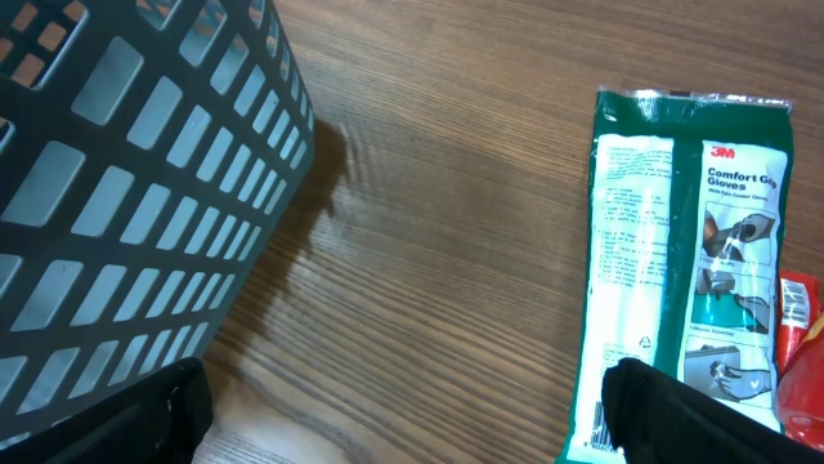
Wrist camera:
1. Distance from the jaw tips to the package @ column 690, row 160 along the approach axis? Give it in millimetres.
224 mm
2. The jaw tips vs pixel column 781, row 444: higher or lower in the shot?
higher
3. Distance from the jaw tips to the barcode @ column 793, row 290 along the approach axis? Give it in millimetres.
172 mm
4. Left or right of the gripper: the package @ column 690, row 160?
right
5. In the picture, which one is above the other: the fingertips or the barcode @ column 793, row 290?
the barcode @ column 793, row 290
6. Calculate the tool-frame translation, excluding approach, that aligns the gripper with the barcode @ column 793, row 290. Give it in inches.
10.5 in right, 3.6 in down
